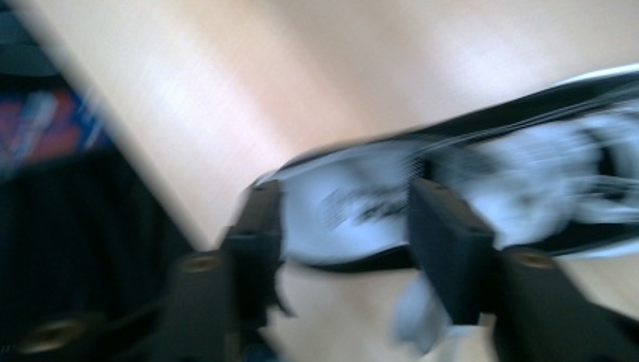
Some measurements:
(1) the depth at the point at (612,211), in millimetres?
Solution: ~163 mm
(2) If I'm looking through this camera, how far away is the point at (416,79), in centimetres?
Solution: ~19.5 cm
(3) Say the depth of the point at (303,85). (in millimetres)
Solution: ~204 mm
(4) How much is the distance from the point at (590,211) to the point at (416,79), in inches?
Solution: ~4.5 in
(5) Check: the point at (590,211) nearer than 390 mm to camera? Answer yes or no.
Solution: Yes
